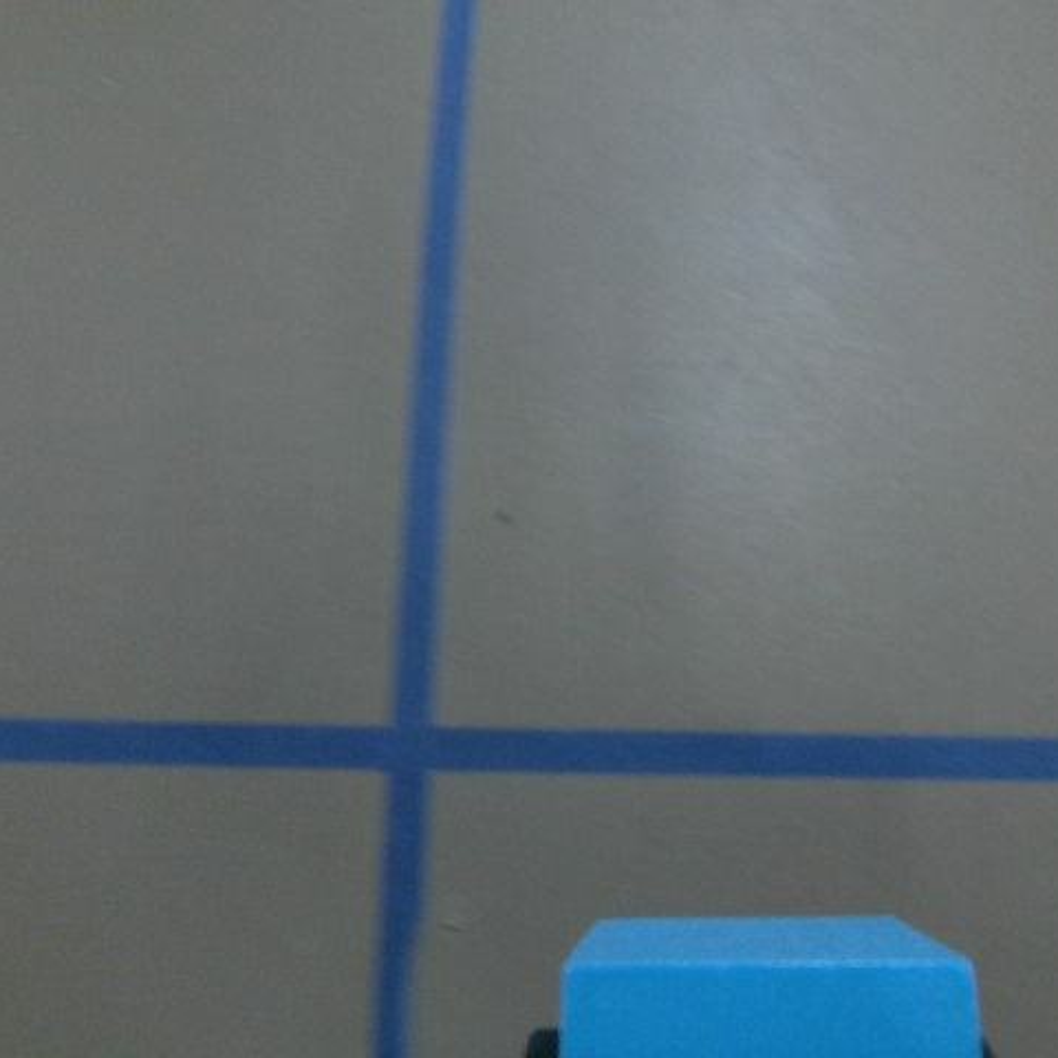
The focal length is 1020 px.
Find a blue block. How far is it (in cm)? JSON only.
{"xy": [653, 986], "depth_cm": 12.2}
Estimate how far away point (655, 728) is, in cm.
25.3
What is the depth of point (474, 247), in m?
0.29
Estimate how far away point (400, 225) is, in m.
0.29
